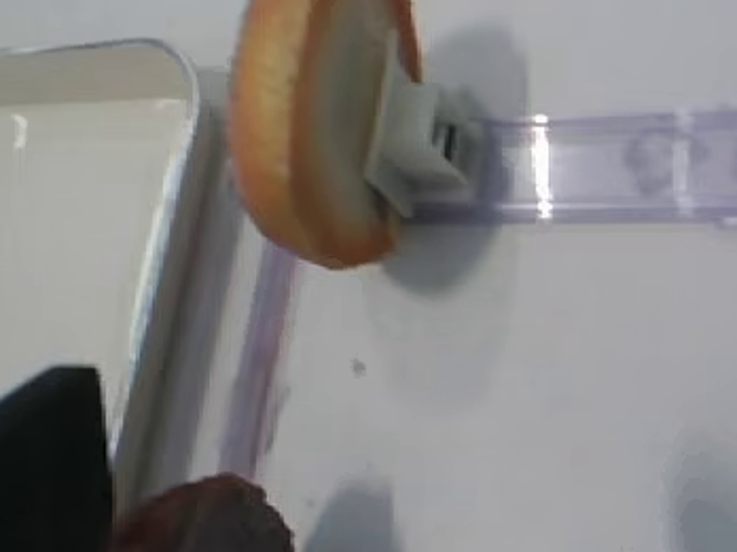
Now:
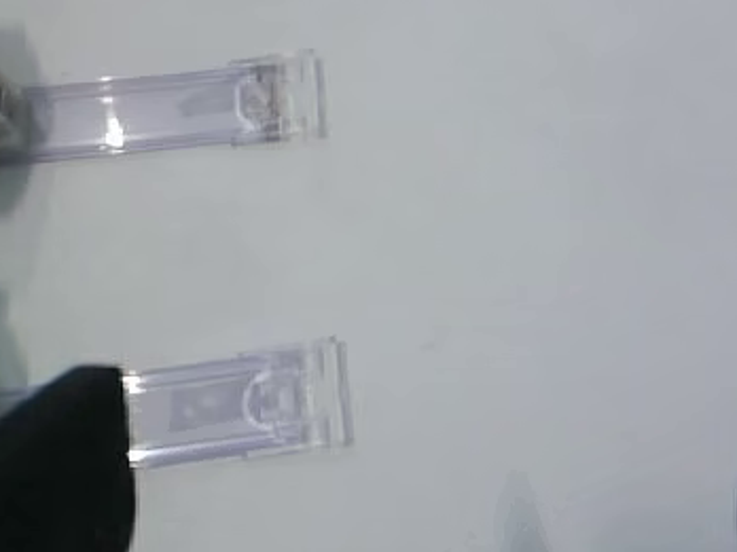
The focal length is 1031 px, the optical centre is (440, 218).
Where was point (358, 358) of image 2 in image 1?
out of view
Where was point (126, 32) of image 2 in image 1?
[537, 541]
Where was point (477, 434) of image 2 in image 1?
out of view
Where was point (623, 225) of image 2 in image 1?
out of view
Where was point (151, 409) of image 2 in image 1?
out of view
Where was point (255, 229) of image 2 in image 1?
out of view
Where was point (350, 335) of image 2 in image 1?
out of view
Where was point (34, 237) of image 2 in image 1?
out of view
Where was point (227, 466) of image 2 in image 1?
out of view
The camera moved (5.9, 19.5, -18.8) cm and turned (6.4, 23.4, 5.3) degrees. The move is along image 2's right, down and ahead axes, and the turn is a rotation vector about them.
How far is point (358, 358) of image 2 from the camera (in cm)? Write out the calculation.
In image 1: out of view, so can't triangulate
Depth ≈ 37.7 cm
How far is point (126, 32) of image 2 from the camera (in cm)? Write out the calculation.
In image 1: (537, 541)
Lens distortion: small
Without the rotation = (537, 541) rotated by (-6.4, -23.4, -5.3) degrees = (138, 700)
Parallax in y = 700 − 32 = 668 px
Pixels from centre = 700 − 218 = 482 px
Depth = (focal length × move down − pixels from centre × move ahead) / parallax = (1031 × 19.5 − 482 × (-18.8)) / 668 = (20104.5 − (-9061.6)) / 668 = 29166.1 / 668 = 43.7 cm
